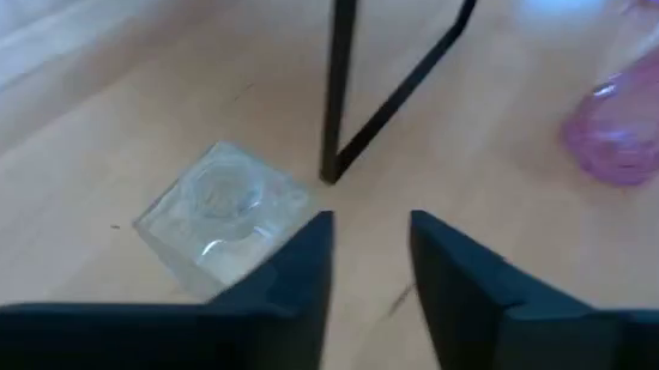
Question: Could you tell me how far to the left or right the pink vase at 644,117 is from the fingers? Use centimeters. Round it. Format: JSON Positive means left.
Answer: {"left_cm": -18}

